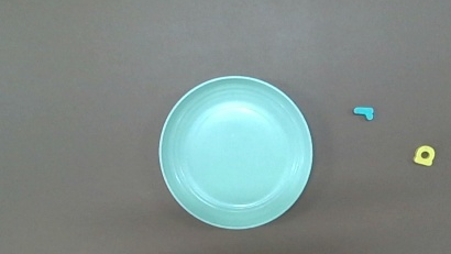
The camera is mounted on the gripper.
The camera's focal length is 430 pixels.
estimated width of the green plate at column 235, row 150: 19.5 centimeters
